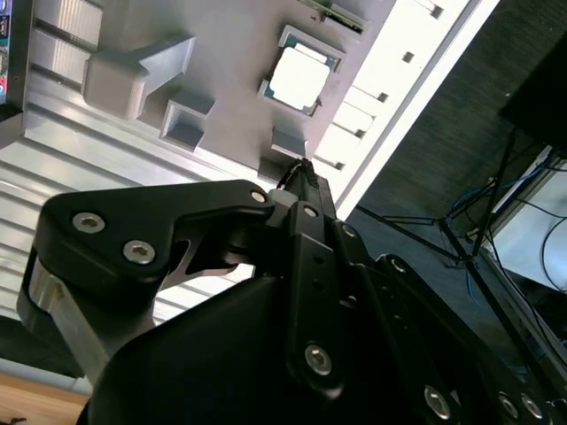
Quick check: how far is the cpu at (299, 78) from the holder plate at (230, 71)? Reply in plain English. It comes to 6.3 cm.
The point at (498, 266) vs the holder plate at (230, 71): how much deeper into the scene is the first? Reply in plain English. Depth difference is 79.9 cm.
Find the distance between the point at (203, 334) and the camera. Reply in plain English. Depth: 6.8 cm.
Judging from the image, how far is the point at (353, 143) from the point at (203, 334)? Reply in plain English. My estimate is 31.3 cm.
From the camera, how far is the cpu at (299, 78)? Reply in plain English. 30.0 cm from the camera.
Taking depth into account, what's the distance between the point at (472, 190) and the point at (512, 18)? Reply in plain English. That's roughly 57.3 cm.
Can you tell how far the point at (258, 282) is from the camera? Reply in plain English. Somewhere near 8.8 cm.
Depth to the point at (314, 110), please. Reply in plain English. Its depth is about 31.9 cm.
